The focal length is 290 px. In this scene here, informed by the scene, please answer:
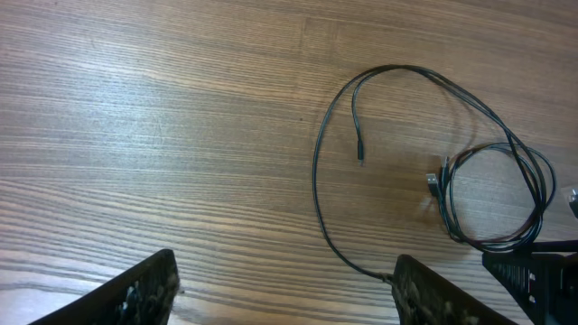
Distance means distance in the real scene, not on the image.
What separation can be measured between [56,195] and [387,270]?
375 millimetres

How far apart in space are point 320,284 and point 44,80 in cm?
36.9

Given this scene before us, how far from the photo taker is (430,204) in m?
0.35

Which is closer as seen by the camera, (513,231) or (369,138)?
(369,138)

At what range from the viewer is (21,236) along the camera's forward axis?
0.985 ft

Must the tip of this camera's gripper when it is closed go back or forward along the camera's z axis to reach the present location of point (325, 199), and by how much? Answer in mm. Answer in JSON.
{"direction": "forward", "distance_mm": 241}

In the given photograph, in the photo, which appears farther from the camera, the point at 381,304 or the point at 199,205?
the point at 381,304

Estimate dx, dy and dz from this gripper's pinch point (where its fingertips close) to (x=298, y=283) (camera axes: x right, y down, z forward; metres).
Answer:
(0.011, 0.103, 0.238)

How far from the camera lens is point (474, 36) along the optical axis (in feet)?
1.16

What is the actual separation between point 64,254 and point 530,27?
604mm

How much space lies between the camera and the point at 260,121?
326 millimetres

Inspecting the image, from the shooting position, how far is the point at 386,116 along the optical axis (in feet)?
1.12

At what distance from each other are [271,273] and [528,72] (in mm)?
401

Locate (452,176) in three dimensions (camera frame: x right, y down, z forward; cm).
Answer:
(19.8, 1.6, 35.3)

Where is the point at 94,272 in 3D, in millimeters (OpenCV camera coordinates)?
(-208, 116, 309)

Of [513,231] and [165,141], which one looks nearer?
[165,141]

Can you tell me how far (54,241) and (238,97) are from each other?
0.25 metres

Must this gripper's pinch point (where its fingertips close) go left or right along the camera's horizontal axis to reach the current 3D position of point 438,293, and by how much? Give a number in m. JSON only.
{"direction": "right", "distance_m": 0.037}

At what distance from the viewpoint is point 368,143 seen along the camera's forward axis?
0.34 meters

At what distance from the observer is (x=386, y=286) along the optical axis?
13.61 inches

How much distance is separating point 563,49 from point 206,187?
473mm

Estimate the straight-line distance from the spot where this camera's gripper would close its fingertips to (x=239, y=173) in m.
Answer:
0.24

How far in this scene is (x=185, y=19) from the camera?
12.44 inches

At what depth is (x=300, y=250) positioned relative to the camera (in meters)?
0.33

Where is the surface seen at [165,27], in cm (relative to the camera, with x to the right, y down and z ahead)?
(-13.4, -14.7, 31.4)
